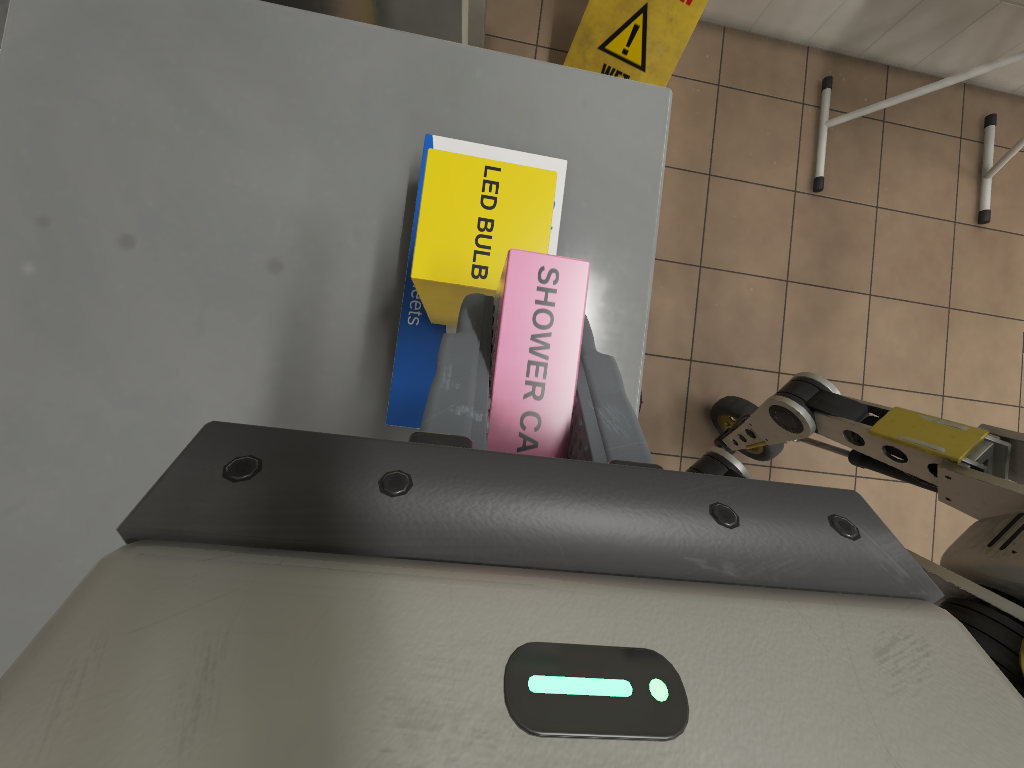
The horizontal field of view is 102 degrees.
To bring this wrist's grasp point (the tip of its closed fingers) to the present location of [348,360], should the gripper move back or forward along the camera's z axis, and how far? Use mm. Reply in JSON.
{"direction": "forward", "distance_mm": 206}

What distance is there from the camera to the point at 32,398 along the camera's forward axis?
32.9 centimetres

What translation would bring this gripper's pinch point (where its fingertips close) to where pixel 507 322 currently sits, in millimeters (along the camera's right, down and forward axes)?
(-5, 6, -47)

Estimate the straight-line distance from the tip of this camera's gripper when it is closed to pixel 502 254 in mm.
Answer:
62

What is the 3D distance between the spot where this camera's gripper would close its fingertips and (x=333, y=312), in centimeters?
26.2

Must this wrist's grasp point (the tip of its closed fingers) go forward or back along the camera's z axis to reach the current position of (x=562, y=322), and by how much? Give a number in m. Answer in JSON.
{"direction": "back", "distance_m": 0.045}

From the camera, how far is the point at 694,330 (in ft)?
4.27

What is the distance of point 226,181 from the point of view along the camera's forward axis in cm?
35.1

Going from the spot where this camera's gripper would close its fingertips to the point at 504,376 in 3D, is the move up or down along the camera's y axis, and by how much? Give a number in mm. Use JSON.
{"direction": "down", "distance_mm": 20}

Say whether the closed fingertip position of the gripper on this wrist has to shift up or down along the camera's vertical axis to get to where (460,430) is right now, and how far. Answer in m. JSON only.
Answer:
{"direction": "down", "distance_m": 0.031}

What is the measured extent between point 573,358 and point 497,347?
2.0 centimetres

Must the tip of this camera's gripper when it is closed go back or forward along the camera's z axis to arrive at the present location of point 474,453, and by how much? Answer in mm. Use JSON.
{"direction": "back", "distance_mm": 85}

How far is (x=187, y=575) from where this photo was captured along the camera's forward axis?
45 mm

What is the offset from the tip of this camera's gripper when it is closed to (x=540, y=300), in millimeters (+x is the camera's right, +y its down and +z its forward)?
(4, 0, -46)

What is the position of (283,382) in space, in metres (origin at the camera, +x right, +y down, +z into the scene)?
(-0.193, -0.001, 0.350)

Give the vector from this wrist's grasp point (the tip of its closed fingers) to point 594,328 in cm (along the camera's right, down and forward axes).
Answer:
(7.3, -3.0, 23.2)

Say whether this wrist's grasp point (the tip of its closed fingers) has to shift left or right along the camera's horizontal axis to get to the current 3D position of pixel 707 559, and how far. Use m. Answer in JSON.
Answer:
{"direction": "right", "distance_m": 0.024}

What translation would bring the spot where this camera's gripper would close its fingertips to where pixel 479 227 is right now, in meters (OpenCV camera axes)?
(-0.019, -0.053, 0.046)

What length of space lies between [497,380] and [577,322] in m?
0.03

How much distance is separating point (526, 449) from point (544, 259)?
0.159 ft
